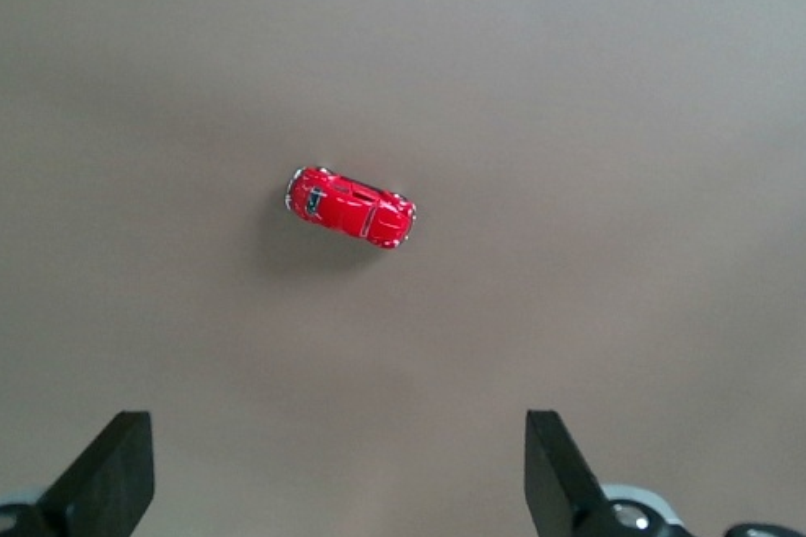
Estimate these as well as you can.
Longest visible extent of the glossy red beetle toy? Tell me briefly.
About 10.9 cm, I think.
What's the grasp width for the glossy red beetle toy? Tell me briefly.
roughly 4.5 cm
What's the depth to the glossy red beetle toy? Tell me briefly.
Looks like 52.9 cm.
